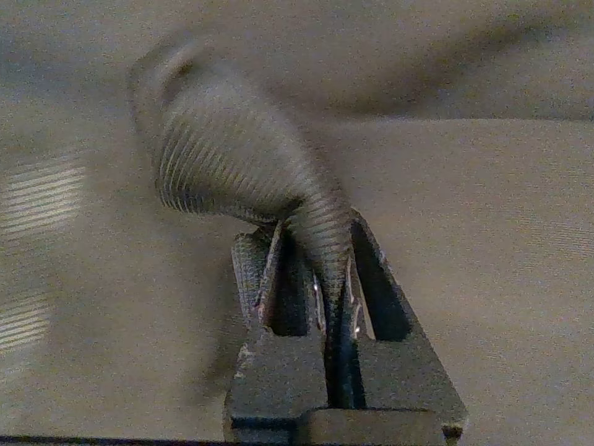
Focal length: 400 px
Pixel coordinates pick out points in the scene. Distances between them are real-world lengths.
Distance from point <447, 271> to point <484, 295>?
My estimate is 2.0 cm.

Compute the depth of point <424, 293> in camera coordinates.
Roughly 16.7 cm.

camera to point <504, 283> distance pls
Depth: 17.2 cm.

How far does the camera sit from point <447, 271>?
Depth: 16.9 cm.

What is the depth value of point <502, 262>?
Its depth is about 17.1 cm.

